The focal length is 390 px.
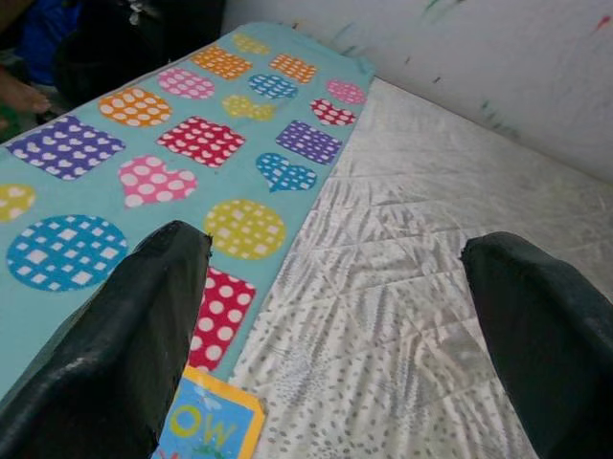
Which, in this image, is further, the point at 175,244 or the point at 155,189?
the point at 155,189

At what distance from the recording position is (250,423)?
16.55 inches

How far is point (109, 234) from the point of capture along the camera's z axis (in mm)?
542

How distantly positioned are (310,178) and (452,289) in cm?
33.3

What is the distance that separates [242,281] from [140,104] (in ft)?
1.485

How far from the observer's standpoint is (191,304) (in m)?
0.088

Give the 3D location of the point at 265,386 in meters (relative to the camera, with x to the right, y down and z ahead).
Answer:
(-0.047, 0.187, 0.460)

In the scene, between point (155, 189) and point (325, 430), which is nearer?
point (325, 430)

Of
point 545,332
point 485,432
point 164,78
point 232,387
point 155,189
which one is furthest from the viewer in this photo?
point 164,78

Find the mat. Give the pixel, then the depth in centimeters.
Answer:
[144, 172], 64.7 centimeters

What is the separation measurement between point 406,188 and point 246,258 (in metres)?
0.435

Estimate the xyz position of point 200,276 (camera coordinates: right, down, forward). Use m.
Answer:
(-0.025, 0.012, 0.094)

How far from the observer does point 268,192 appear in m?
0.705

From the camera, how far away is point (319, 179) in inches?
30.88

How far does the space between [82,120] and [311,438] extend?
2.071 feet

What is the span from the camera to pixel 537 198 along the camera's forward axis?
103.4cm

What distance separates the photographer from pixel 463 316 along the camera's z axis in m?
0.638

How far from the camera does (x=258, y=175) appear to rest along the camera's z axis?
2.391 ft
